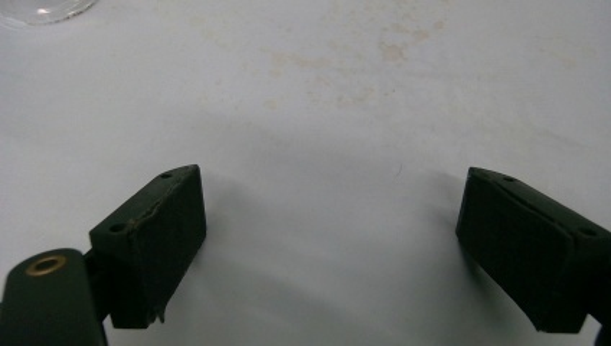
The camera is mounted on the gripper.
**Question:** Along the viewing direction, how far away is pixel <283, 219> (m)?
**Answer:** 0.104m.

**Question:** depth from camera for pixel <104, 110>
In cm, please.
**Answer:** 12.2cm.

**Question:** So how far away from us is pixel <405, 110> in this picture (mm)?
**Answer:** 125mm.

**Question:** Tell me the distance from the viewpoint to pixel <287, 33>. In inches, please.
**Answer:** 5.7in.

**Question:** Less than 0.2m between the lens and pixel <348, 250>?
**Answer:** Yes.

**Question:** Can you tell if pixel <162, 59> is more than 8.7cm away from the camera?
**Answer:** Yes.

